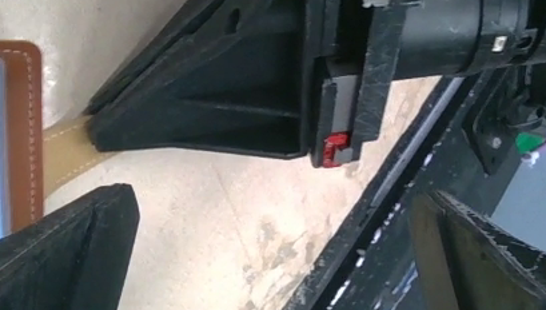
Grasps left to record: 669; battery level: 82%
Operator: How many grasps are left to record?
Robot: There are 669 grasps left to record.
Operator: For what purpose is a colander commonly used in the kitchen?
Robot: Draining water from food
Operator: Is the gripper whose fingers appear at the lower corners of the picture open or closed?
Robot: It is open.
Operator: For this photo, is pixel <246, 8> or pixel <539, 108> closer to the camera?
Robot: pixel <246, 8>
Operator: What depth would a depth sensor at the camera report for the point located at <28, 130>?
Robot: approximately 18.3cm
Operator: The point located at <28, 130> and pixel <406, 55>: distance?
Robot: approximately 12.3cm
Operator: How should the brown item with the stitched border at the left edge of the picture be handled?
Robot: It should be held gently by its border so that the surface and stitching are not scratched or creased.
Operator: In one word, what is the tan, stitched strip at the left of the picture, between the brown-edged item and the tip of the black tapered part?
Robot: Strap
